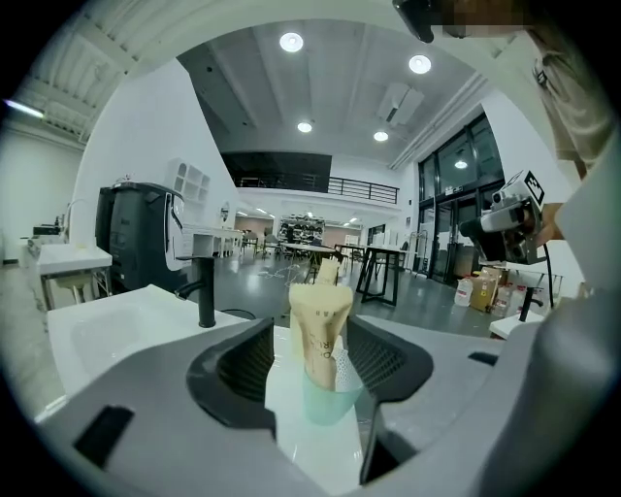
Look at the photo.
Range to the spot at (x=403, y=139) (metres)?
The camera is 4.48 metres from the spot at (x=403, y=139).

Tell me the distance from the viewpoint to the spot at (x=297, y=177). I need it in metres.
Estimated at 6.66 metres.

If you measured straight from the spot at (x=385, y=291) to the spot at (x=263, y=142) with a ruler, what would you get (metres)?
Somewhere around 7.66 metres.

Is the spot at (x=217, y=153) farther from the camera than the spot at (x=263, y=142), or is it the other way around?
Probably the spot at (x=263, y=142).

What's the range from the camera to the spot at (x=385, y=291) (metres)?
That's 2.52 metres.

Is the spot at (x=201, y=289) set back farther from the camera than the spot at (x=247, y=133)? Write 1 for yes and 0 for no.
0

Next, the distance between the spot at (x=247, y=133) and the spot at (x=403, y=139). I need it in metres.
About 7.03 metres, straight-line.

